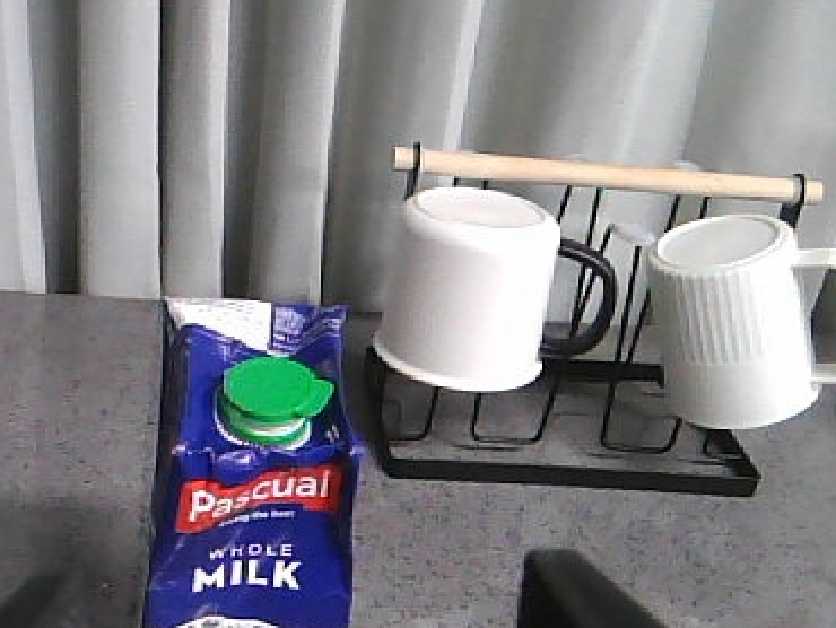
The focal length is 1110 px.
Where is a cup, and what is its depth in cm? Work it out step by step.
Pixel: (733, 324)
Opposite edges: (747, 215), (769, 422)
Apparent size = sqrt((769 - 747)**2 + (422 - 215)**2) = 208 px
True size ~ 11.4 cm
Distance from the camera = focal length * true size / apparent size = 1110 * 11.4 / 208 = 60.8 cm
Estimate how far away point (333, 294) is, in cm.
85.2
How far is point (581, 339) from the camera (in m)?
0.610
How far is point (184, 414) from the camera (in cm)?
34.8
